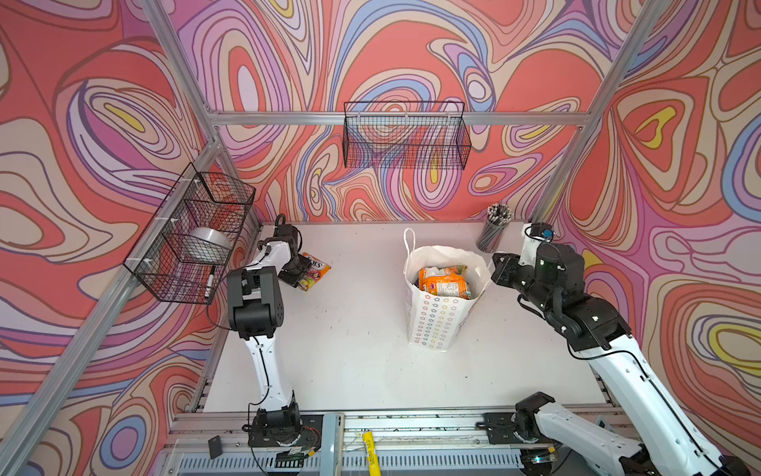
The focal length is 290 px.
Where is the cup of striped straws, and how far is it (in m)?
(500, 215), 1.016 m
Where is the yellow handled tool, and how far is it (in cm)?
(368, 436), 71.5 cm
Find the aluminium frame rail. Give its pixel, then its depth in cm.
(355, 118), 90.2 cm
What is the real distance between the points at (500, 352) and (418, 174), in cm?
68.4
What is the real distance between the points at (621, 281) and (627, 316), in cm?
9.6
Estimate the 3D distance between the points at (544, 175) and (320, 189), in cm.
87.3
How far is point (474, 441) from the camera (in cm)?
73.9
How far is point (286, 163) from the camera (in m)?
1.064
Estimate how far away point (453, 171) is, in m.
1.110
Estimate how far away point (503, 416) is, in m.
0.768
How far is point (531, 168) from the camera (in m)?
1.096
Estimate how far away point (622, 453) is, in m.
0.474
